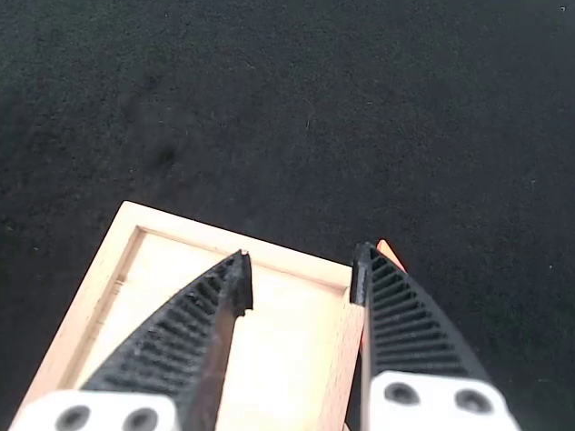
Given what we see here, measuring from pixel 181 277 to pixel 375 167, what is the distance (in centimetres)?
11.3

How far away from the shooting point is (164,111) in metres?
0.219

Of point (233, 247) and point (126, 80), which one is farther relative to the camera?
point (126, 80)

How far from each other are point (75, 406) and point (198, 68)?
0.645ft

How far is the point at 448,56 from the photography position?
254mm

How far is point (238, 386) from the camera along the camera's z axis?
0.554ft

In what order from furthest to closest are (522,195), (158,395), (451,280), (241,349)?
(522,195)
(451,280)
(241,349)
(158,395)

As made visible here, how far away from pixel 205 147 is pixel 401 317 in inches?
5.79

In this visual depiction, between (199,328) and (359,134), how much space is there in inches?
6.22

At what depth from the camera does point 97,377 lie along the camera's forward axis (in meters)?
0.085

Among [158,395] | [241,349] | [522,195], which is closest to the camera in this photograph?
[158,395]

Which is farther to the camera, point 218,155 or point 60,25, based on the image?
point 60,25

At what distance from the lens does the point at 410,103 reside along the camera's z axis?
0.779 feet

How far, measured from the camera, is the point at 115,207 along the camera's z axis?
19.6 centimetres

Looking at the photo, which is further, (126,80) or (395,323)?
(126,80)

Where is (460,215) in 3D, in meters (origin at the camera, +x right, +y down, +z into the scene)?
(0.088, 0.000, 0.212)

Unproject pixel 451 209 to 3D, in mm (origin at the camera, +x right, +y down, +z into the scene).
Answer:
(84, -3, 213)

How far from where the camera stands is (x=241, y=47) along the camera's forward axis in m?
0.241

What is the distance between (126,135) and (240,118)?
0.194 ft

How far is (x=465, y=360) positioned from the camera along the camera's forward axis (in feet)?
0.281

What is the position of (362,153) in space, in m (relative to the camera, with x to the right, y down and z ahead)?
(0.040, -0.033, 0.221)

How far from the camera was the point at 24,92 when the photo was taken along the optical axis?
216mm

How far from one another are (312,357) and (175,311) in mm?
90
